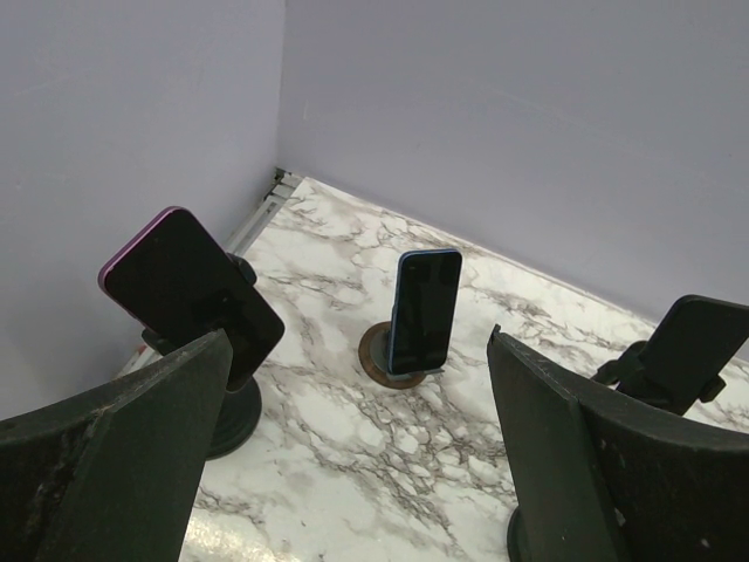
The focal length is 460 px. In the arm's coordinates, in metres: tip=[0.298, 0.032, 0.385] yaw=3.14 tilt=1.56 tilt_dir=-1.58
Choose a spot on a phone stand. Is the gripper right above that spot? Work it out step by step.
Phone stand: at (372, 345)
Where the gripper would land: (280, 549)
Offset right in the picture ≈ 0.084 m
Offset up in the picture ≈ 0.224 m
Picture right, in the arm's axes = (cos(yaw), sin(yaw)) = (cos(3.14), sin(3.14)) = (-1.000, 0.002)
Picture up, in the arm's axes = (-sin(yaw), cos(yaw)) = (-0.002, -1.000)
Move = offset right · picture right + offset up · picture up = 0.084 · (-1.000, 0.002) + 0.224 · (-0.002, -1.000) = (-0.084, -0.224) m
Target = tip + move = (0.298, 0.032) + (-0.084, -0.224) = (0.214, -0.192) m
Distance to move = √((-0.084)² + (-0.224)²) = 0.239 m
Lined up (within 0.02 m)? 0.239 ≥ 0.02, so no
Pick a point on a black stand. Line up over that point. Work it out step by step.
Black stand: at (242, 403)
Where the gripper would land: (280, 549)
Offset right in the picture ≈ -0.057 m
Offset up in the picture ≈ 0.133 m
Picture right, in the arm's axes = (cos(yaw), sin(yaw)) = (cos(3.14), sin(3.14)) = (-1.000, 0.002)
Picture up, in the arm's axes = (-sin(yaw), cos(yaw)) = (-0.002, -1.000)
Move = offset right · picture right + offset up · picture up = -0.057 · (-1.000, 0.002) + 0.133 · (-0.002, -1.000) = (0.057, -0.133) m
Target = tip + move = (0.298, 0.032) + (0.057, -0.133) = (0.355, -0.101) m
Distance to move = √(0.057² + (-0.133)²) = 0.145 m
Lined up already (within 0.02 m)? 0.145 ≥ 0.02, so no
